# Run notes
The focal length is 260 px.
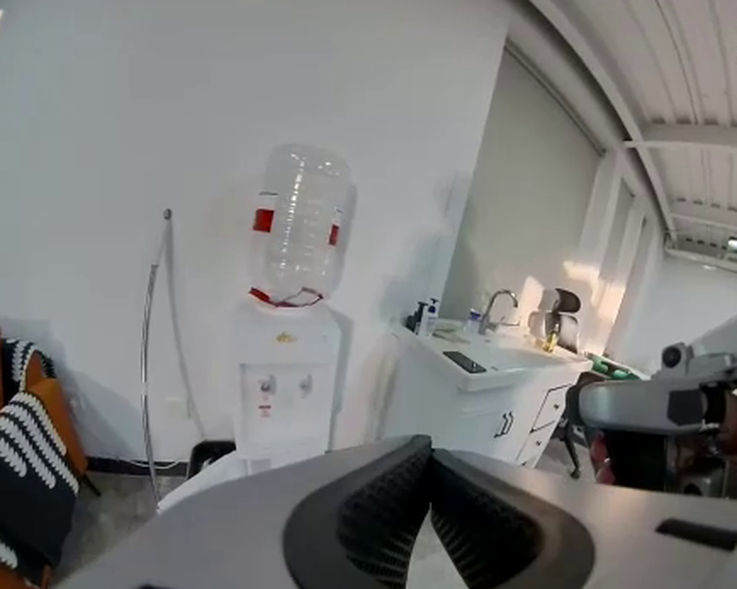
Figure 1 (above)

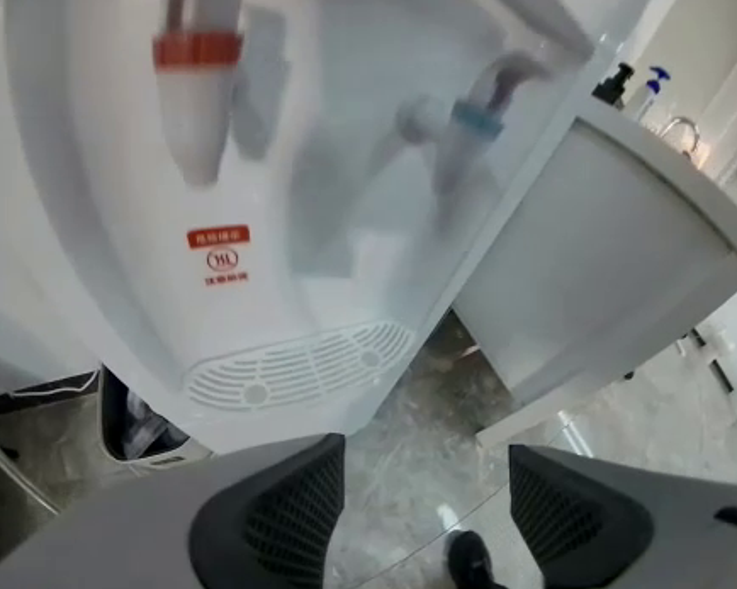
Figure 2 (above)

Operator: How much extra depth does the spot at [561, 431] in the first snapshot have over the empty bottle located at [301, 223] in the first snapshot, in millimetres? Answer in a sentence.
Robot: Seen from the camera, the spot at [561, 431] in the first snapshot lies further off than the empty bottle located at [301, 223] in the first snapshot by about 625 millimetres.
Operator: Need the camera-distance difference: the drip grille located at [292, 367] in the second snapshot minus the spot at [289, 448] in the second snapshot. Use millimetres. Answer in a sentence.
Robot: Relative to the spot at [289, 448] in the second snapshot, the drip grille located at [292, 367] in the second snapshot is further back by 159 millimetres.
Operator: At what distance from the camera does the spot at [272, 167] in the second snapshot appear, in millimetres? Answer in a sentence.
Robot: The distance between the lens and the spot at [272, 167] in the second snapshot is 132 millimetres.
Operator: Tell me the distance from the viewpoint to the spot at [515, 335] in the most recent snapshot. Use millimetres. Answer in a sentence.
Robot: Measured from the camera, the spot at [515, 335] in the most recent snapshot is 537 millimetres away.
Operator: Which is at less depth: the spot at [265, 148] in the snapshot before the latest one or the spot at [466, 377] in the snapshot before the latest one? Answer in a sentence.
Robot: From the camera's viewpoint, the closer of the spot at [265, 148] in the snapshot before the latest one and the spot at [466, 377] in the snapshot before the latest one is the spot at [466, 377] in the snapshot before the latest one.
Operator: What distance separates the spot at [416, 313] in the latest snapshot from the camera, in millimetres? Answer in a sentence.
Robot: Along the camera's viewing axis, the spot at [416, 313] in the latest snapshot is 272 millimetres out.
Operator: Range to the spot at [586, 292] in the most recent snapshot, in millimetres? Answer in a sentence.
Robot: The distance from the camera to the spot at [586, 292] in the most recent snapshot comes out to 375 millimetres.
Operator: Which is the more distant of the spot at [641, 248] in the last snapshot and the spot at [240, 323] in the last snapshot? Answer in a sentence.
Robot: Between the spot at [240, 323] in the last snapshot and the spot at [641, 248] in the last snapshot, the one that lies farther from the camera is the spot at [641, 248] in the last snapshot.
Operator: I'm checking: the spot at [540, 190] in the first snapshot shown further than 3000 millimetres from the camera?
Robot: Nope.
